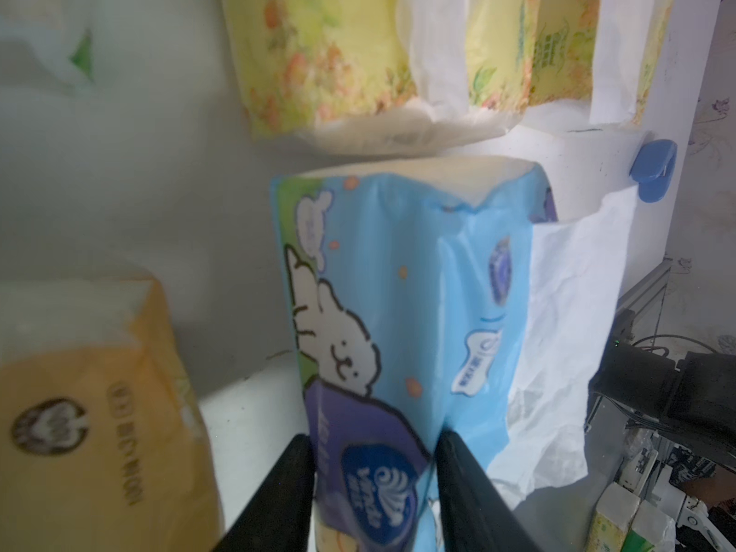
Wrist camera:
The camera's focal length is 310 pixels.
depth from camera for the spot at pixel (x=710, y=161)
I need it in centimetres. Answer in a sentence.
It's roughly 46.5 cm from the lens.
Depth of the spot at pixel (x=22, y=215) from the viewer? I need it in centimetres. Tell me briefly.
7.6 cm from the camera.
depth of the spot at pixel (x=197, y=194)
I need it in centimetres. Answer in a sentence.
That's 9.6 cm.
